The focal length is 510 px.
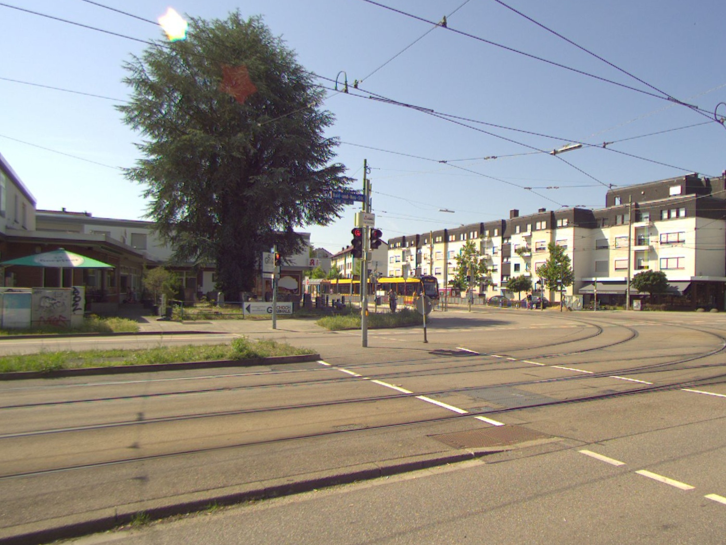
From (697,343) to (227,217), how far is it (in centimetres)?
2731

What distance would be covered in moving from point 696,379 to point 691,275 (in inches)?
2151

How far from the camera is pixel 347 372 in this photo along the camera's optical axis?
9526mm

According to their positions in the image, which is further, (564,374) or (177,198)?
(177,198)

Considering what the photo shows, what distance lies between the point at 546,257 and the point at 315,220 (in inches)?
1230

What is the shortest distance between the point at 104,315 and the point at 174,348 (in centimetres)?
1393

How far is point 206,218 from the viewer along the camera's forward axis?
3665 cm

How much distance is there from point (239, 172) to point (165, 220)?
5433 millimetres

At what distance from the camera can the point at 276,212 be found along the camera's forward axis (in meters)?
36.0

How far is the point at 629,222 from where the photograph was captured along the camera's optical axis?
200 feet

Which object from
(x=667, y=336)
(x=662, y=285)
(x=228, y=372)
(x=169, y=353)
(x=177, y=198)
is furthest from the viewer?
(x=662, y=285)

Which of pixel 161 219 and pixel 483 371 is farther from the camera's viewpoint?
pixel 161 219

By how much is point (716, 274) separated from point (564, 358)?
54229 mm

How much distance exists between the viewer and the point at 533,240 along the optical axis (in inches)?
2787

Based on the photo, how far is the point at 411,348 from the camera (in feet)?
42.5

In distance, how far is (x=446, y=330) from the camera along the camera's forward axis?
64.1ft

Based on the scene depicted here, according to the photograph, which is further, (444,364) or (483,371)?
(444,364)

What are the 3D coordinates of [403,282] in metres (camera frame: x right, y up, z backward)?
(4.41, -1.06, -55.16)

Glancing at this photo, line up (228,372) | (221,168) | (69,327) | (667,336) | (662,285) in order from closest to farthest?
(228,372) < (667,336) < (69,327) < (221,168) < (662,285)

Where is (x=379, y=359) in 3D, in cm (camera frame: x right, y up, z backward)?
(37, -183, -1126)

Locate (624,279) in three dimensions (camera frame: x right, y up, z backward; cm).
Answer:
(2863, -72, -5426)

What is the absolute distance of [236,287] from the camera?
34628 mm

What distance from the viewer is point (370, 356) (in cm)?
1186
